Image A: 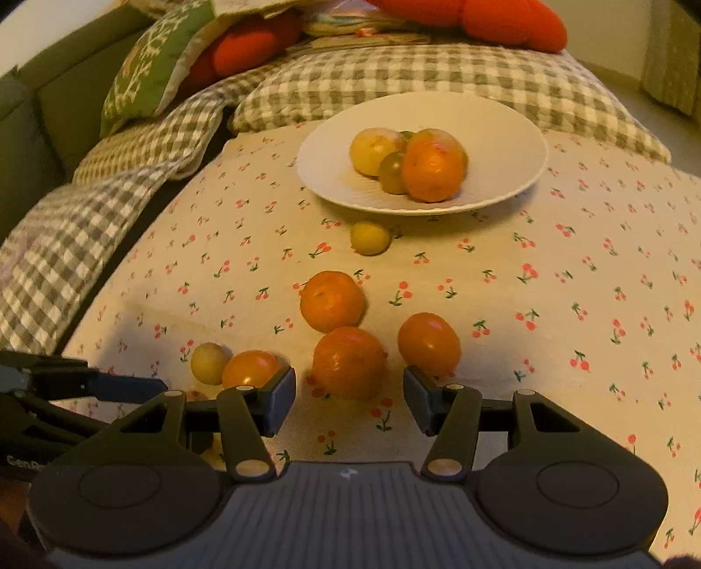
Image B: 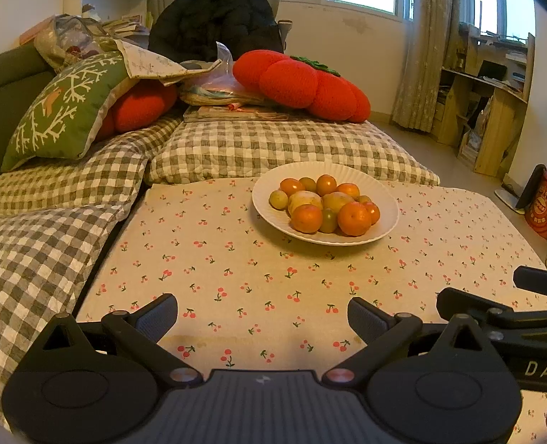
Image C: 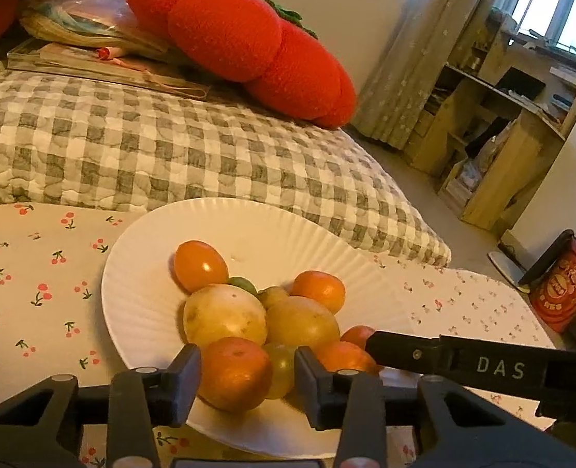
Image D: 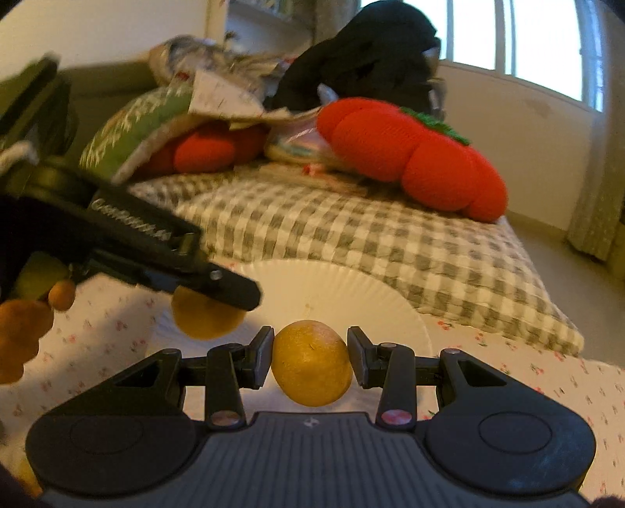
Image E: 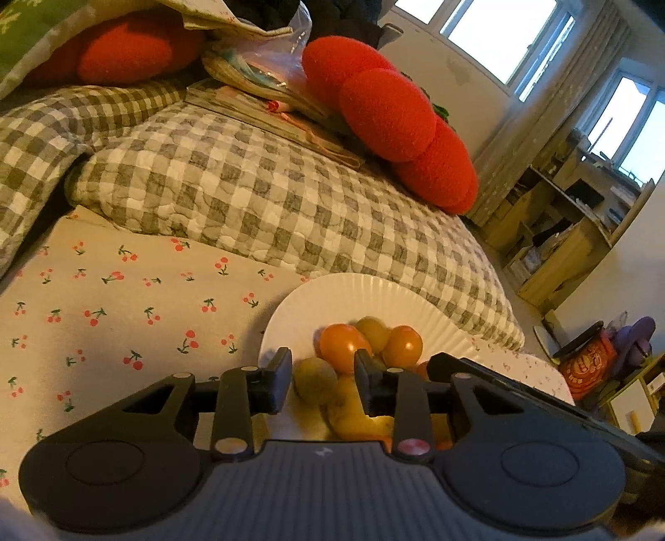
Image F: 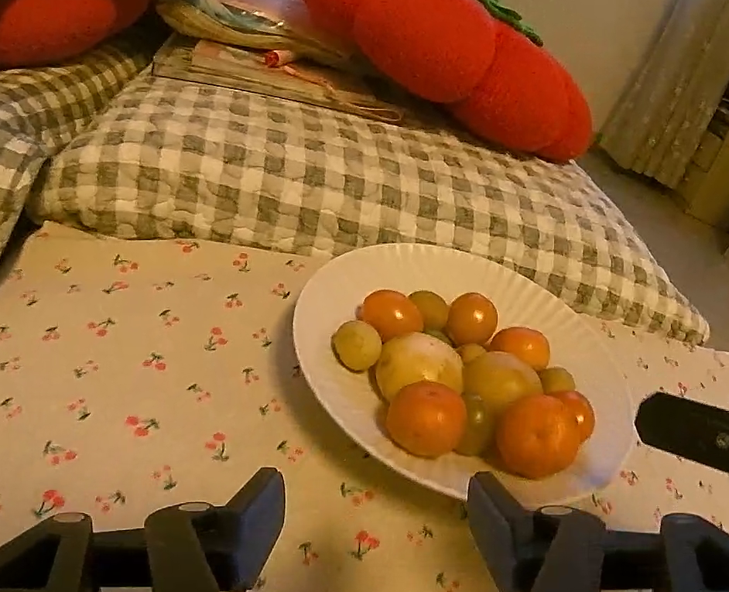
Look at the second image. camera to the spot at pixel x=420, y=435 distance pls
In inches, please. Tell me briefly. Maybe 1.3 inches.
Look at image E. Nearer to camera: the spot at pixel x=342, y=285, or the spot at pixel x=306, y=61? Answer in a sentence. Pretty sure it's the spot at pixel x=342, y=285.
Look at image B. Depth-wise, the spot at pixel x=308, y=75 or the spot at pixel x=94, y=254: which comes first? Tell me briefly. The spot at pixel x=94, y=254.
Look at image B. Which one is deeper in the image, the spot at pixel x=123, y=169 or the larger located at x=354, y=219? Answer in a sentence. The spot at pixel x=123, y=169 is further.
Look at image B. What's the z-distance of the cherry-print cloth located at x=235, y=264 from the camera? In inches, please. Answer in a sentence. It's roughly 12.6 inches from the lens.
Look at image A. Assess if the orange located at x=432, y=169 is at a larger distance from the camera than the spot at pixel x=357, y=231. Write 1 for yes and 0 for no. 0
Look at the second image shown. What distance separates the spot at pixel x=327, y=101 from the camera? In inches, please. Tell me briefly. Approximately 21.2 inches.
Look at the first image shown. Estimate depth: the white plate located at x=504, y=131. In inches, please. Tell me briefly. Around 9.6 inches.
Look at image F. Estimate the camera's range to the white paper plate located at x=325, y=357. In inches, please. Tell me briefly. 12.0 inches, roughly.
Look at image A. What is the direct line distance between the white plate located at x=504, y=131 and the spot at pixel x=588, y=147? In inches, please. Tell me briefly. 4.9 inches or so.
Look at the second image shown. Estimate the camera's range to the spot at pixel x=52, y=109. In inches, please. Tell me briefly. 14.2 inches or so.
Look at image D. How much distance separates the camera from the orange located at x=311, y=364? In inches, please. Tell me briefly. Depth: 4.8 inches.
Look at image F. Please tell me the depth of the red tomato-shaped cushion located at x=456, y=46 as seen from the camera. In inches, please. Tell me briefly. Depth: 18.8 inches.
